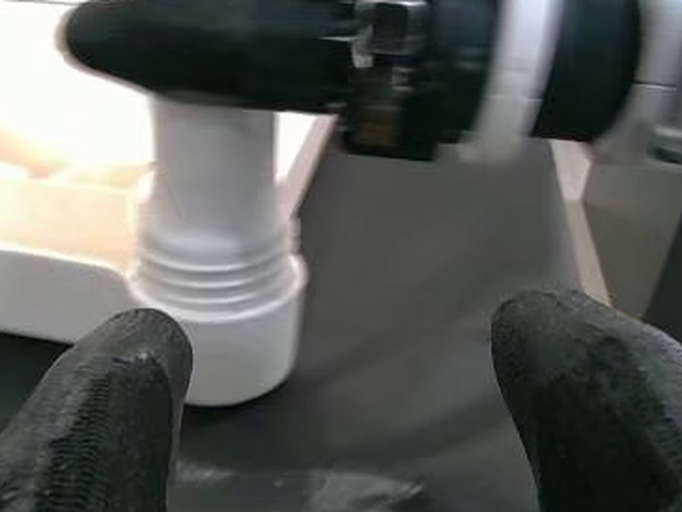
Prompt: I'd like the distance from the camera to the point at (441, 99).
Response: The point at (441, 99) sits about 18.7 cm away.

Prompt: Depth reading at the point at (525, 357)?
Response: Maybe 9.2 cm.

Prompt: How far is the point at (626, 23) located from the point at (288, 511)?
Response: 15.7 cm

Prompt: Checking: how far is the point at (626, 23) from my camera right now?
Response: Somewhere near 18.4 cm.

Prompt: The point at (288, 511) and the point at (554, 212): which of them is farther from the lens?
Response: The point at (554, 212) is further.

